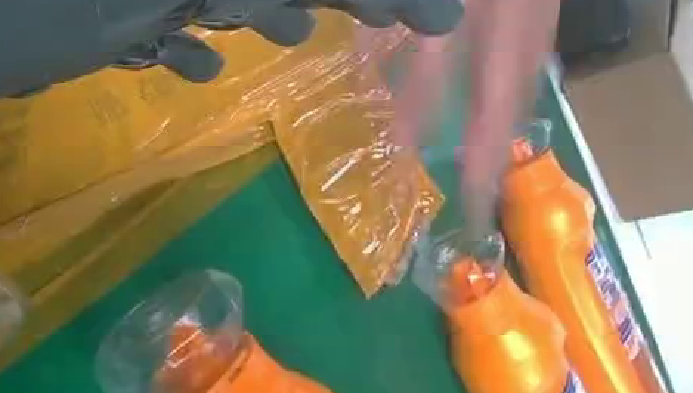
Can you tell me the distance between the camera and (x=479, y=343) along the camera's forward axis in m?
0.413

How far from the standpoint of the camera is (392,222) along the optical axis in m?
0.424

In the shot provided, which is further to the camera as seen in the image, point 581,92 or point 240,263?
point 581,92

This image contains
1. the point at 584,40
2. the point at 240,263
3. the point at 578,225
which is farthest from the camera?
the point at 584,40

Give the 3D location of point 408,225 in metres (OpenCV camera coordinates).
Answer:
(0.042, 0.020, 0.437)

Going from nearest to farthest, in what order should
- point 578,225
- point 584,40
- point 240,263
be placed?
point 240,263
point 578,225
point 584,40

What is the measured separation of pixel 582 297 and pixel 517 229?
7.3cm

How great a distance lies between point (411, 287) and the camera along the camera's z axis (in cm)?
43.6

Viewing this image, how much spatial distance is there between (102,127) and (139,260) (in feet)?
0.197

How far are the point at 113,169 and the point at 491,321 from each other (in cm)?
25.8

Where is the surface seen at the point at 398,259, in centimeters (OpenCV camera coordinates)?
(3.4, 4.2, 42.2)

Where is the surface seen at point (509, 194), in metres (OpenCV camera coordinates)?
(0.133, -0.002, 0.526)

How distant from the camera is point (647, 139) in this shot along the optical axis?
77.3cm

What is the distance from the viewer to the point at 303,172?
368 millimetres

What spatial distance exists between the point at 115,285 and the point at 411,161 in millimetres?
250

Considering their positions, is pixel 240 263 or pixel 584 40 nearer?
pixel 240 263

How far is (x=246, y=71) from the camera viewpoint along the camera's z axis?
0.347m

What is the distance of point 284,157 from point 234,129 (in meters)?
0.040

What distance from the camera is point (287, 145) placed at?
36.2 centimetres

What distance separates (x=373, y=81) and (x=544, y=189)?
17.5cm

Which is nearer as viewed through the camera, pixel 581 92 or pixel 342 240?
pixel 342 240

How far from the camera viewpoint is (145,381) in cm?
22.3

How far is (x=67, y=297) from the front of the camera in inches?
9.72
